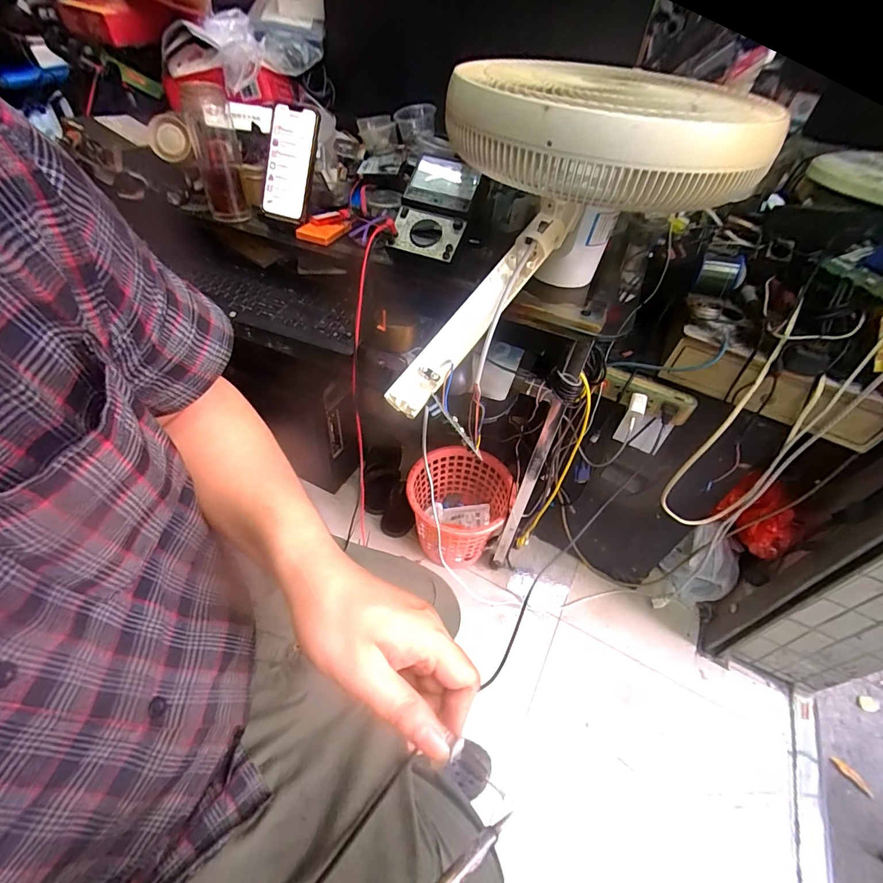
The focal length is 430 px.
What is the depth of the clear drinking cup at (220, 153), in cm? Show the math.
Edges: (197, 82), (234, 223)
Actual size ≈ 22.9 cm
Apparent size = √((234 − 197)² + (223 − 82)²) = 146 px
Depth = focal length × actual size ÷ apparent size = 430 × 22.9 ÷ 146 = 67.4 cm
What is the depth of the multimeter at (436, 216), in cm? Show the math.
Edges: (450, 156), (419, 256)
Actual size ≈ 15.3 cm
Apparent size = √((450 − 419)² + (256 − 156)²) = 105 px
Depth = focal length × actual size ÷ apparent size = 430 × 15.3 ÷ 105 = 62.7 cm
